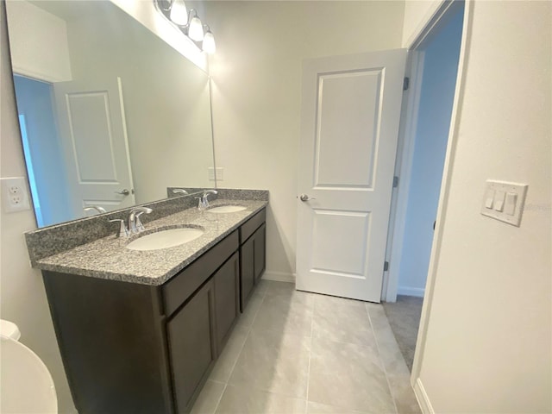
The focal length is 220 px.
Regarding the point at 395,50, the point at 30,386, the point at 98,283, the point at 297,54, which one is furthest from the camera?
the point at 297,54

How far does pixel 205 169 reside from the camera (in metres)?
2.11

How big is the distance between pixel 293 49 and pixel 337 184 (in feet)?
3.89

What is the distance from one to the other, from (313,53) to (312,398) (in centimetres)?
236

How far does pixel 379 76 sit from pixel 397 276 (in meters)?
1.60

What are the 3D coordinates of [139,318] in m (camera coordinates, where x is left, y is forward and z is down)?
(0.49, 0.80, 0.40)

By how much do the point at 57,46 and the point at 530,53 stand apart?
1637 millimetres

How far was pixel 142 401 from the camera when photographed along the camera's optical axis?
0.89m

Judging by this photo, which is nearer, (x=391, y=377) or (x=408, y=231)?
(x=391, y=377)

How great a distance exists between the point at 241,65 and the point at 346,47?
34.9 inches

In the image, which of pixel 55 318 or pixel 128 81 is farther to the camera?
pixel 128 81

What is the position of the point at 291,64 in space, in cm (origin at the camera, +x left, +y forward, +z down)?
(-14, 190, -121)

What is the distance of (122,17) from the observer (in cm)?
123

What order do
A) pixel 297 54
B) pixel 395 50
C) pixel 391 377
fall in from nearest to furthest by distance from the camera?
pixel 391 377
pixel 395 50
pixel 297 54

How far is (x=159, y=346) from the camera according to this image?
0.81 meters

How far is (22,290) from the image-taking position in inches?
32.8

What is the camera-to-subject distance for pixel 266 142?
2061 millimetres

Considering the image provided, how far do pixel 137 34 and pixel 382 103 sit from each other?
5.45ft

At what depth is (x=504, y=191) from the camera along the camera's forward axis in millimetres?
663

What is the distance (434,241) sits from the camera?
1.05 metres

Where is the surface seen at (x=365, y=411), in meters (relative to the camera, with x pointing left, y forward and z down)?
(-0.43, 1.09, 0.99)

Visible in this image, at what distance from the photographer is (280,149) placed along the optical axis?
2051mm

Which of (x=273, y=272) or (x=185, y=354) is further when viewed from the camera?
(x=273, y=272)
